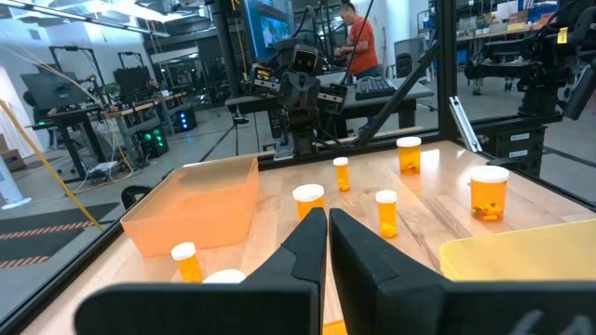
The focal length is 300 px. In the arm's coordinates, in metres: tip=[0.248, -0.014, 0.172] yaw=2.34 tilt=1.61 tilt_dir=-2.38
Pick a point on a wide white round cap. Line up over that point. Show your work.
Wide white round cap: at (182, 251)
Going straight down, the gripper lands: below the image
Gap right in the image ~ -0.167 m
Gap up in the image ~ 0.201 m
Image right, in the arm's axes = (cos(yaw), sin(yaw)) = (cos(2.34), sin(2.34)) = (-0.696, 0.718)
Image up, in the arm's axes = (-sin(yaw), cos(yaw)) = (-0.718, -0.696)
Move = gap right * image right + gap up * image up = -0.167 * (-0.696, 0.718) + 0.201 * (-0.718, -0.696) = (-0.028, -0.260) m
Target = tip + move = (0.248, -0.014) + (-0.028, -0.260) = (0.220, -0.274) m
Length of the move = sqrt((-0.028)**2 + (-0.260)**2) = 0.262 m
Already lined up (within 0.02 m)? 0.262 >= 0.02, so no
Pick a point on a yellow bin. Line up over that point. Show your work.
Yellow bin: at (547, 252)
Going straight down, the gripper lands: below the image
Gap right in the image ~ 0.195 m
Gap up in the image ~ 0.141 m
Image right, in the arm's axes = (cos(yaw), sin(yaw)) = (cos(2.34), sin(2.34)) = (-0.696, 0.718)
Image up, in the arm's axes = (-sin(yaw), cos(yaw)) = (-0.718, -0.696)
Move = gap right * image right + gap up * image up = 0.195 * (-0.696, 0.718) + 0.141 * (-0.718, -0.696) = (-0.237, 0.042) m
Target = tip + move = (0.248, -0.014) + (-0.237, 0.042) = (0.011, 0.028) m
Length of the move = sqrt((-0.237)**2 + 0.042**2) = 0.241 m
Already lined up (within 0.02 m)? 0.241 >= 0.02, so no
